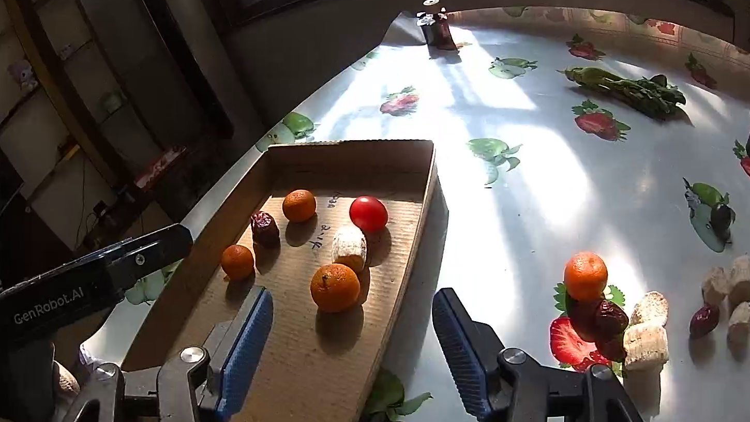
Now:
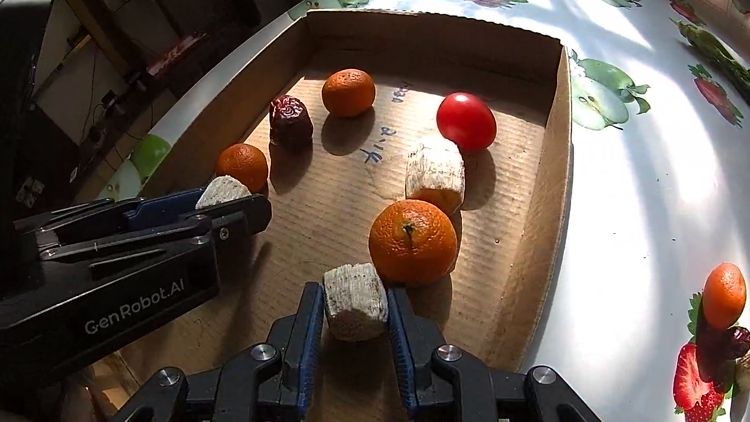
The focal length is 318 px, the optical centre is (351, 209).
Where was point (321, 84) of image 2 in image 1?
[282, 201]
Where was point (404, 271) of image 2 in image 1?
[325, 303]
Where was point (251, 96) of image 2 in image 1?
[237, 213]
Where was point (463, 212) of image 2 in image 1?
[371, 268]
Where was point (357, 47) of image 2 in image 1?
[304, 170]
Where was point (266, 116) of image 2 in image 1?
[248, 226]
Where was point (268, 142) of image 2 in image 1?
[252, 243]
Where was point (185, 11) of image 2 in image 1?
[164, 125]
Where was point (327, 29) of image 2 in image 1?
[283, 160]
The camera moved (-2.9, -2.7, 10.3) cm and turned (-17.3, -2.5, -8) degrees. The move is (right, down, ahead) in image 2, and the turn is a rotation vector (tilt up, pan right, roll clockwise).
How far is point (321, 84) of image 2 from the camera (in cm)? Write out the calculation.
Match in image 1: (282, 201)
Lens distortion: too large to triangulate
Estimated depth ≈ 22.4 cm
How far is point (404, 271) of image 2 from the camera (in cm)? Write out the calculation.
Match in image 1: (325, 303)
Lens distortion: small
Without the rotation = (325, 303) rotated by (17.3, 2.5, 8) degrees = (334, 201)
Parallax in x = 334 - 404 = -70 px
Pixels from centre = 334 - 351 = -17 px
Depth = (focal length · move right - pixels from centre · move ahead) / parallax = (318 · (-2.9) - (-17) · 10.3) / (-70) = (-922.2 - (-175.1)) / (-70) = -747.1 / (-70) = 10.7 cm
